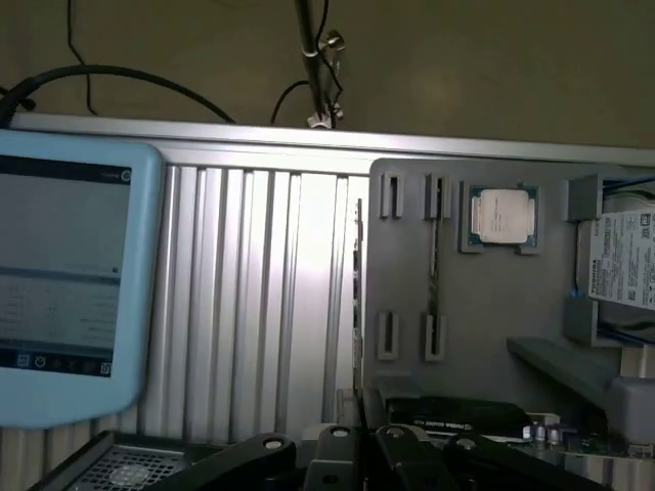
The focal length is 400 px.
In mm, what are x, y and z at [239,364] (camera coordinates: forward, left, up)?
(344, 74, -98)

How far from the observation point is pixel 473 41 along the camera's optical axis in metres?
1.184

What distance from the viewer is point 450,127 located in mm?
1184

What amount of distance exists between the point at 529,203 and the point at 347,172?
0.483 ft

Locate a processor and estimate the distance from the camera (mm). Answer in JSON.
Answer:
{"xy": [505, 217], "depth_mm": 315}

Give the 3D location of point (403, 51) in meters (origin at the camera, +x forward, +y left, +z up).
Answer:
(1.186, -0.228, 0.589)

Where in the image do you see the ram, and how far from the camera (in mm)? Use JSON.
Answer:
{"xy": [435, 269], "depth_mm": 326}

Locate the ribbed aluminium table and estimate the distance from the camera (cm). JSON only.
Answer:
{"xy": [256, 297], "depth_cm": 34.2}

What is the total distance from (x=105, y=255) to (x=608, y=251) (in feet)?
1.222

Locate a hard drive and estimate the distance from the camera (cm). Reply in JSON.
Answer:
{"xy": [625, 260], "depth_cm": 26.5}

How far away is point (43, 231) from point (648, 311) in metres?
0.429

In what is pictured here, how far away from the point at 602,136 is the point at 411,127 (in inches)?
22.15

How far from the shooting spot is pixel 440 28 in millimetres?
1185

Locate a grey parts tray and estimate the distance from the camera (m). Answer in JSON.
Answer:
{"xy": [491, 308], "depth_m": 0.329}

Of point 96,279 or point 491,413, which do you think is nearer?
point 491,413

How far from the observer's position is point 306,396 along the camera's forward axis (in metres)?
0.341

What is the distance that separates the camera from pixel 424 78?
1185 millimetres

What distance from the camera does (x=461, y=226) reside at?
32.2 centimetres

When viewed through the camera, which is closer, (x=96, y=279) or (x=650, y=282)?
(x=650, y=282)

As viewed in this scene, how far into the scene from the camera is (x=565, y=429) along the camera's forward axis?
0.864ft

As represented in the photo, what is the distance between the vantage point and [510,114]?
1.182 m

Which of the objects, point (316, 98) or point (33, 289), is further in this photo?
point (316, 98)

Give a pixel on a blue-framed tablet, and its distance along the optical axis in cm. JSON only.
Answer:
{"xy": [61, 275], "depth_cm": 31.2}
